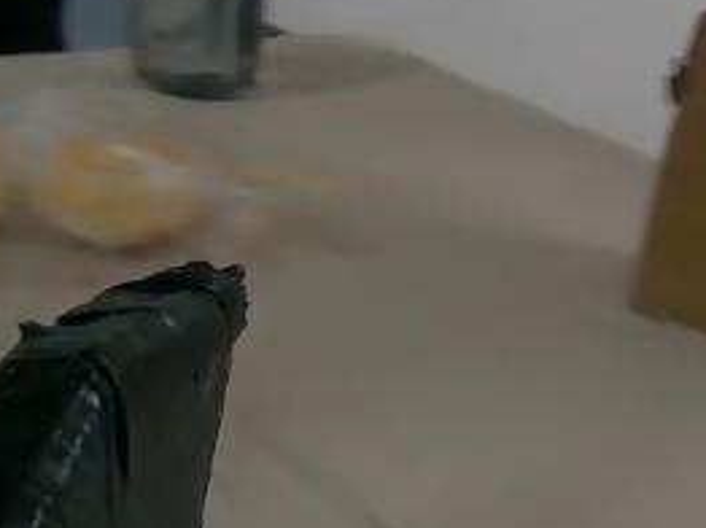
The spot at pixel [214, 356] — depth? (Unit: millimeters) It's roughly 95 millimeters from the lens.
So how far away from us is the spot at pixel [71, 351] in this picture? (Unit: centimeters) 7.7 centimeters.
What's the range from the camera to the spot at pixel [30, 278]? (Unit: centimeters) About 45.0 centimeters from the camera.
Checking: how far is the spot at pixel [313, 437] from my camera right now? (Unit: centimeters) The spot at pixel [313, 437] sits about 36.2 centimeters away.
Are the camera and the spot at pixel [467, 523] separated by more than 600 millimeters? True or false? False
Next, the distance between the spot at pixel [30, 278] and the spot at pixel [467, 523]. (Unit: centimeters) About 21.9 centimeters.
